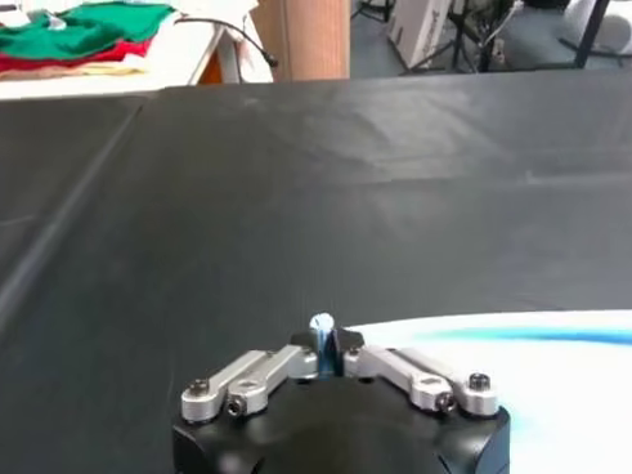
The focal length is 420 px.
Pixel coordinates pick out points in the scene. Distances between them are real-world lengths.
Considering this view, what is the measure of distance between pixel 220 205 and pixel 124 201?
7.9cm

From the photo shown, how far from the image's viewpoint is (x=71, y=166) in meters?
0.368

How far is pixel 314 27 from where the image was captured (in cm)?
144.8

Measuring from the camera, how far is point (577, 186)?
1.032 ft

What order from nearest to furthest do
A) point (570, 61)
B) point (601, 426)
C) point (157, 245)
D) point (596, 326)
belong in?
point (601, 426) → point (596, 326) → point (157, 245) → point (570, 61)

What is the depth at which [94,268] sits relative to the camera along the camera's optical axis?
0.276 metres

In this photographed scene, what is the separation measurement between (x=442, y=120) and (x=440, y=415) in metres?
0.303

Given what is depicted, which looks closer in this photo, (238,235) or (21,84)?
(238,235)

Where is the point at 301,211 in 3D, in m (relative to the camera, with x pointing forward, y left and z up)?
(0.309, 0.010, 0.018)

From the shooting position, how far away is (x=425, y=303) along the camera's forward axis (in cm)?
24.5

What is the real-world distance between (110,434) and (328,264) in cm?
14.9

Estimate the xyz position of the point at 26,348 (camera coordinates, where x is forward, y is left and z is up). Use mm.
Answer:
(233, 163, -62)

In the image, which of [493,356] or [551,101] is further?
[551,101]

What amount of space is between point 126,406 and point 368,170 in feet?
0.774

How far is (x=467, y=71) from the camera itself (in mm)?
2210

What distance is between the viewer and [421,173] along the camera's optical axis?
0.335 metres

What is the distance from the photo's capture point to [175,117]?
42.4 cm
